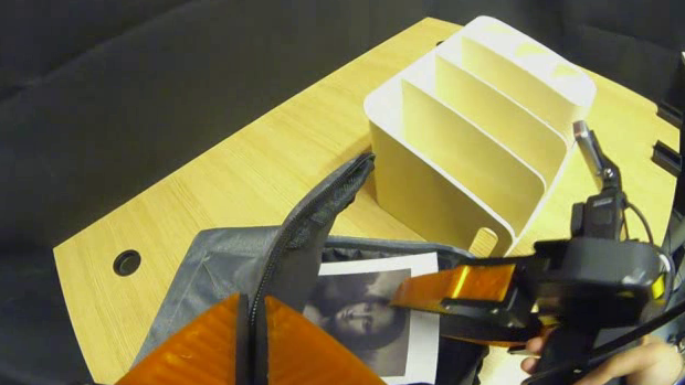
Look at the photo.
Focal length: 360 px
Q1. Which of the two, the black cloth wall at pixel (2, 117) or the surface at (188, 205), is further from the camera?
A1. The surface at (188, 205)

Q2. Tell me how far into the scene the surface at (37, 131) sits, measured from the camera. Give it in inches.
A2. 15.1 inches

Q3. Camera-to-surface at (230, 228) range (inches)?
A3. 21.4 inches

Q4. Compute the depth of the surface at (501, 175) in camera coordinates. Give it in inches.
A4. 17.9 inches

